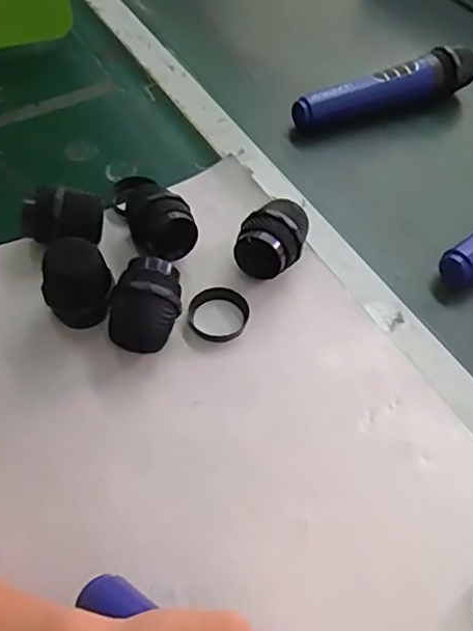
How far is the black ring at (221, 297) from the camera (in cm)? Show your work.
Edges: (187, 314), (249, 314)
Actual size: about 4.6 cm
Size in the image = 249 - 187 = 62 px
Focal length: about 590 px
Distance = focal length * actual size / size in the image = 590 * 4.6 / 62 = 43.8 cm
